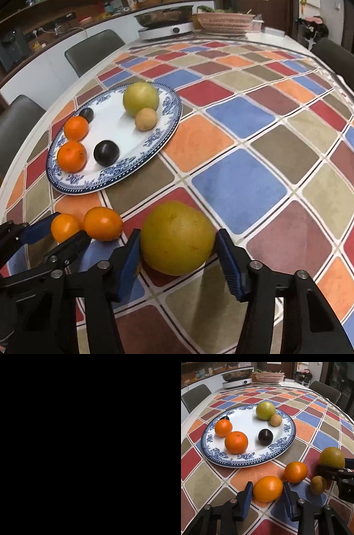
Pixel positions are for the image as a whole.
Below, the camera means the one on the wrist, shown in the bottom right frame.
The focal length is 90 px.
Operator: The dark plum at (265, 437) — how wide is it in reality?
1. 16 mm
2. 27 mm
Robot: 2
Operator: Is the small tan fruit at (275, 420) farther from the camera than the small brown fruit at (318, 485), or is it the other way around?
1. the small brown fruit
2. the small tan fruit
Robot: 2
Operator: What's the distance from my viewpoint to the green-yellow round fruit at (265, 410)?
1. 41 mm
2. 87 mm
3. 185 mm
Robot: 3
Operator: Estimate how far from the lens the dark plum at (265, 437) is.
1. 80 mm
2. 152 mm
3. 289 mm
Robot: 2
